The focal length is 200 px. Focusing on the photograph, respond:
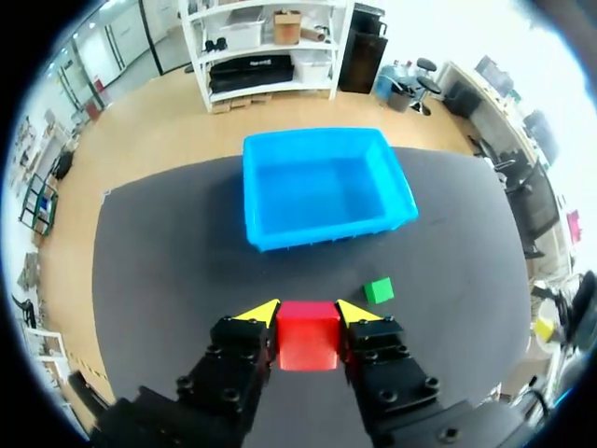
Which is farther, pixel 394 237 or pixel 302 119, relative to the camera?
pixel 302 119

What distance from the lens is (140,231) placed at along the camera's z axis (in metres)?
0.264

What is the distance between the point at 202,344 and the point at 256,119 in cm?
154.0

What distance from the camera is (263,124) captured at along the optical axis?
1320 millimetres

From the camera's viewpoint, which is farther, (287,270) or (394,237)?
(394,237)

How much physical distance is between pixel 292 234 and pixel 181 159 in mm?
1424

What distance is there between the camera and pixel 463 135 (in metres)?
1.622

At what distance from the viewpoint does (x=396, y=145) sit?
136.5 cm

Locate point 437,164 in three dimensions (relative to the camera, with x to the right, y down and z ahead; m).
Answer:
(0.315, -0.153, 0.380)

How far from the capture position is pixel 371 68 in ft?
4.253

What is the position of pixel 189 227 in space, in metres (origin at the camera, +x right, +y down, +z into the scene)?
(-0.196, -0.002, 0.287)

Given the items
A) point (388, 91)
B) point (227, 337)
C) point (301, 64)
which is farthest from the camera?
point (388, 91)

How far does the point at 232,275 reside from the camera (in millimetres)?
267

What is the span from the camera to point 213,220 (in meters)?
0.294

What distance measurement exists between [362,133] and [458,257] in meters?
0.299

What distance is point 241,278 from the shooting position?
26.6cm

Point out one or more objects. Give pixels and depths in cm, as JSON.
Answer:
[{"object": "red cube", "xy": [306, 336], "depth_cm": 9.1}]

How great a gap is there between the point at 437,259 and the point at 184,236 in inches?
17.48
